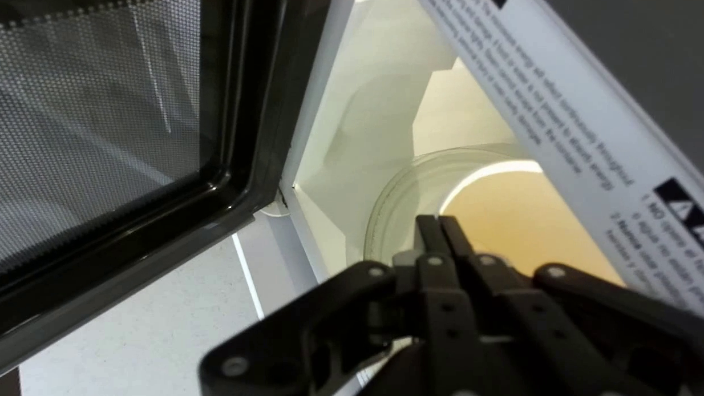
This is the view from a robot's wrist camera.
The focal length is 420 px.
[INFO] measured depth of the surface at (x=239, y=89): 23.6 cm
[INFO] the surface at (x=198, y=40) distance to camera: 19.7 cm
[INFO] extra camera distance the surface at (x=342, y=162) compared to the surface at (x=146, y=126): 11.7 cm
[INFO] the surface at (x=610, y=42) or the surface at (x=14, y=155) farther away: the surface at (x=14, y=155)
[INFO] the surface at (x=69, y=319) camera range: 25.8 cm
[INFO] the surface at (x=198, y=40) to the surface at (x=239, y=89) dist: 4.2 cm
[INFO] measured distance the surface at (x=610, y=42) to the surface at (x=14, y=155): 22.9 cm
